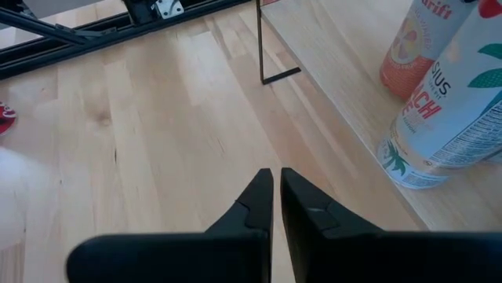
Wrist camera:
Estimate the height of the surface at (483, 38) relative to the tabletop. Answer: approx. 27.3 cm
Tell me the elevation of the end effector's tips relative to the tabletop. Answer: approx. 24.7 cm
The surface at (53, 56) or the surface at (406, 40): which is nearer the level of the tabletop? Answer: the surface at (53, 56)
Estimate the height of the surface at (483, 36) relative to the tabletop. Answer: approx. 27.4 cm
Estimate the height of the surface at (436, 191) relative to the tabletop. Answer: approx. 14.6 cm
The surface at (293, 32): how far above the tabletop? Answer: approx. 14.5 cm
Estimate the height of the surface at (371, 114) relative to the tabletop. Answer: approx. 14.5 cm
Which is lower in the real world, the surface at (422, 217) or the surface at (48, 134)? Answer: the surface at (48, 134)
